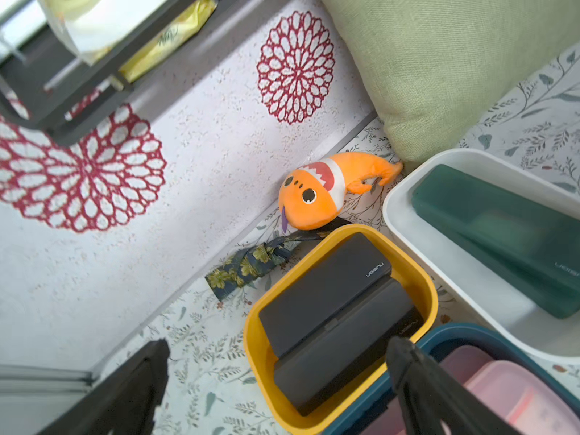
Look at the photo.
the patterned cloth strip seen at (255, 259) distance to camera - 43.2 cm
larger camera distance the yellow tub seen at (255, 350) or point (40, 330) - point (40, 330)
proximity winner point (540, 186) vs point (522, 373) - point (522, 373)
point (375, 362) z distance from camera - 31.5 cm
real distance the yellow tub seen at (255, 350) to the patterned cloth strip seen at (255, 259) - 13.8 cm
